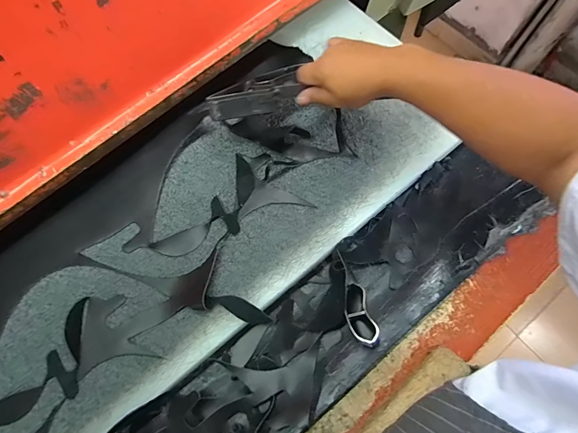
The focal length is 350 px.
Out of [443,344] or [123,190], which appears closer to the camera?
[443,344]

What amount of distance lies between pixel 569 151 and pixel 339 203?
0.27m

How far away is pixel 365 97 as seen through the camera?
404 millimetres

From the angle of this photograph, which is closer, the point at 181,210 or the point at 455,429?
the point at 455,429

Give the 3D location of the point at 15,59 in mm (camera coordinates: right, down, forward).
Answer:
(-281, -161, 359)

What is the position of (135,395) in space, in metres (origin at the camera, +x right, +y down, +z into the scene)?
(-0.190, 0.222, 0.431)

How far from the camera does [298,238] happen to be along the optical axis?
0.49 meters

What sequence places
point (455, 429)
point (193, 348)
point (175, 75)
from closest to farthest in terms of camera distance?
point (455, 429), point (193, 348), point (175, 75)

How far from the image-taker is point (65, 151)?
47.4 centimetres

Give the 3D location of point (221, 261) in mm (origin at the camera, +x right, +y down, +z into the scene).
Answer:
(-94, 62, 485)

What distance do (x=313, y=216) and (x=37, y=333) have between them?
40.5 centimetres

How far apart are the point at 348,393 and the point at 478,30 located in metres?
1.89

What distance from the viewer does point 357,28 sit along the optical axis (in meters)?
0.61

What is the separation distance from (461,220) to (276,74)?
35.1cm

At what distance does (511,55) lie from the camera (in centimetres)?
169.7

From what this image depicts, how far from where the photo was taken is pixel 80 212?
52.9 cm

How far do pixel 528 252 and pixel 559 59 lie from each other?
67.95 inches

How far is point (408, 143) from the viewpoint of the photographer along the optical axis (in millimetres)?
533

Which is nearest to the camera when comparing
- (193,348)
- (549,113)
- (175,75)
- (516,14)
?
(549,113)

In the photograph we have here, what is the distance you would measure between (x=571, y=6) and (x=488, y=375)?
1.81m

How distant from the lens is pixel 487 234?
1.625 ft

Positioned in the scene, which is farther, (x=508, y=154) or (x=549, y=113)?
(x=508, y=154)

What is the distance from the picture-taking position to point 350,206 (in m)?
0.50
